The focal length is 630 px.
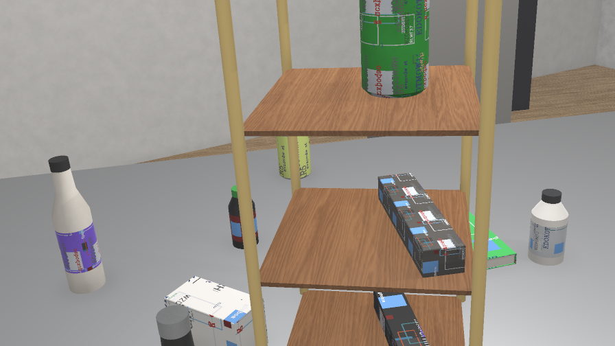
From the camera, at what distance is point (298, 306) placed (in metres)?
0.97

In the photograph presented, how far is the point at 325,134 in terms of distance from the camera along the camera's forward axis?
62.3cm

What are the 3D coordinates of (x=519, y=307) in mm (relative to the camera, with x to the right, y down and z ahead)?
(317, 201, 940)

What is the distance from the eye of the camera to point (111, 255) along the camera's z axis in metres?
1.16

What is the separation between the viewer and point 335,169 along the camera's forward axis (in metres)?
1.47

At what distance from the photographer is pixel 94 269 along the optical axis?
104.5cm

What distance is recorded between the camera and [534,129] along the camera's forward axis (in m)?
1.63

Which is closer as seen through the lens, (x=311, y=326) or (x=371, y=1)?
(x=371, y=1)

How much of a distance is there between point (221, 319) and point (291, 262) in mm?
158

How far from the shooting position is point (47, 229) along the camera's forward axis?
1.28 metres

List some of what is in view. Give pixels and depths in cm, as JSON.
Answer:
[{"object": "bottle", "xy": [75, 231], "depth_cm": 100.5}, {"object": "box", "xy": [421, 226], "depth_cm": 73.1}]

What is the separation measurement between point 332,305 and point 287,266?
0.25m

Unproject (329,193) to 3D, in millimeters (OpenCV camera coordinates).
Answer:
(32, 30, 910)

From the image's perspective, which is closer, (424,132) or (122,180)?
(424,132)

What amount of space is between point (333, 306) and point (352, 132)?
0.42 meters

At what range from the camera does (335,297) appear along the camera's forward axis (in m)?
0.98

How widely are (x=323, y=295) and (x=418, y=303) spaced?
0.15m

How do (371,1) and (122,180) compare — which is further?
(122,180)
